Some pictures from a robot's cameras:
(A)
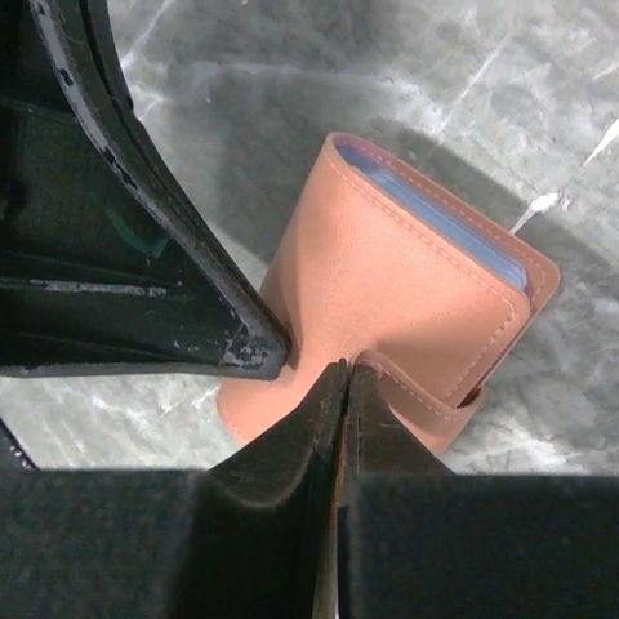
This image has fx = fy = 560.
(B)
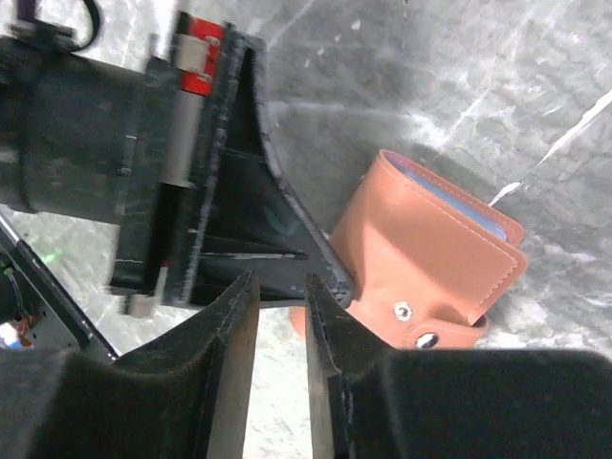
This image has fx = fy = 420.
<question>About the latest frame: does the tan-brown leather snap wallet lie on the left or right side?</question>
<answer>right</answer>
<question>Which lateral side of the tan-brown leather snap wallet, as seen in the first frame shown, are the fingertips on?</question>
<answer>left</answer>
